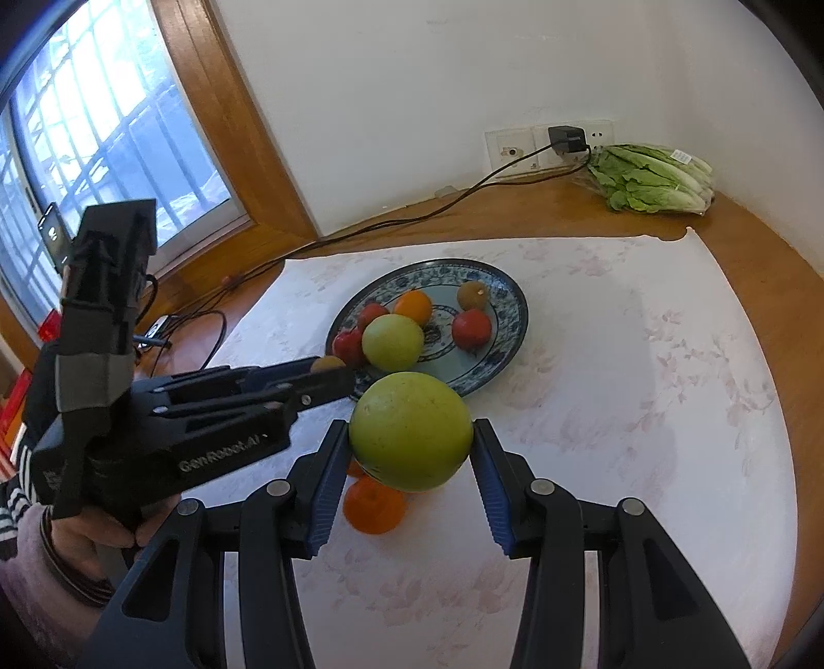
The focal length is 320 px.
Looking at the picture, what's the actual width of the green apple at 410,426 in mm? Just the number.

43

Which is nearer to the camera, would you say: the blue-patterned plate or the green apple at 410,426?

green apple

